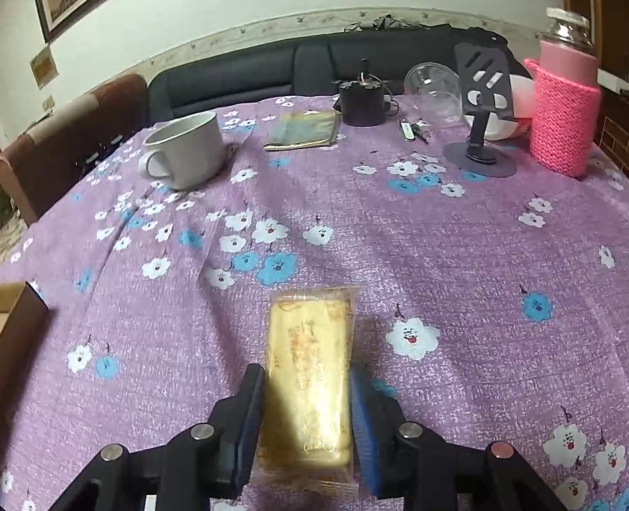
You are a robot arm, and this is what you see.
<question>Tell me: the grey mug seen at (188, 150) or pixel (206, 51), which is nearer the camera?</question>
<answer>the grey mug seen at (188, 150)</answer>
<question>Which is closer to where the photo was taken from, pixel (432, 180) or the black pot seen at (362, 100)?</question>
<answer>pixel (432, 180)</answer>
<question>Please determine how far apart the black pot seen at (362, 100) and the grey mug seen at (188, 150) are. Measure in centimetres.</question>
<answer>21.9 centimetres</answer>
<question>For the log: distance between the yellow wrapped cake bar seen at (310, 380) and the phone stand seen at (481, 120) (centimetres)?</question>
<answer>30.1 centimetres</answer>
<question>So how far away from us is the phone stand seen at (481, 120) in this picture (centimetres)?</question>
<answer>26.5 centimetres</answer>
